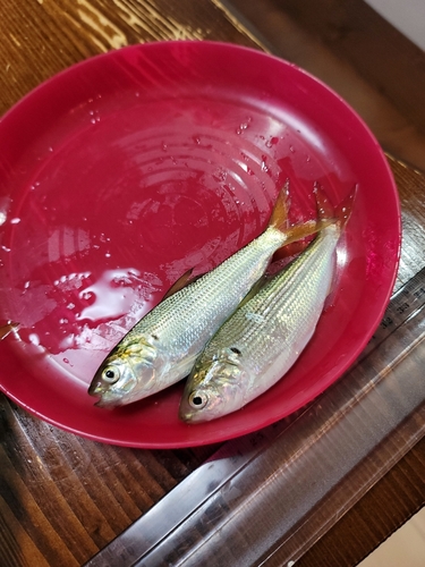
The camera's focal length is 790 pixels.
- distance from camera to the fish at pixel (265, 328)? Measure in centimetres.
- ~38.9 centimetres.
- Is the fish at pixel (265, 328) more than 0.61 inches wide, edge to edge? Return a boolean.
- True
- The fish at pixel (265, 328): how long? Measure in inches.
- ~5.4 inches.
